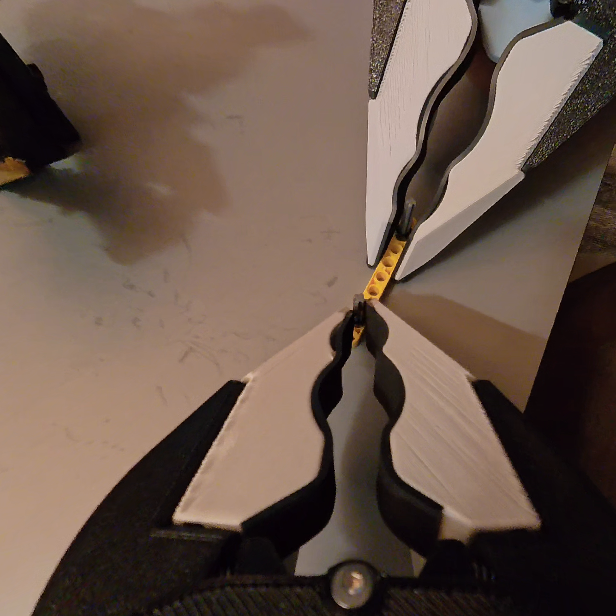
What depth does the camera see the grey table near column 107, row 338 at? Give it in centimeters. 18.1 centimeters
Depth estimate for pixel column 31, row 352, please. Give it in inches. 7.2 inches
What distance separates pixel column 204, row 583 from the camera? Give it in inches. 2.1 inches
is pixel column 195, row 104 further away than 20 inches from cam no
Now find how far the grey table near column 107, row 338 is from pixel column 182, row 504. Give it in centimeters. 13.3 centimeters
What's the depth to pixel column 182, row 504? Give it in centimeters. 6.7 centimeters
